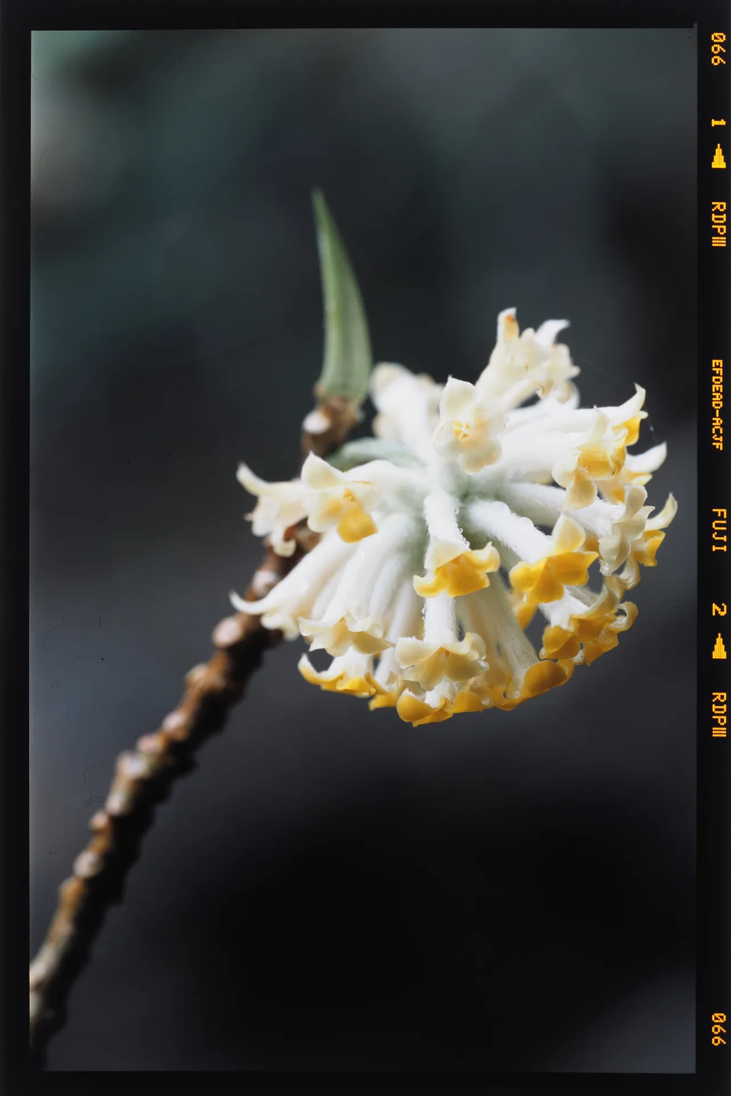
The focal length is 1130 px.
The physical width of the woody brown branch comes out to 0.5 centimetres.
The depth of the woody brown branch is 11.4 centimetres.
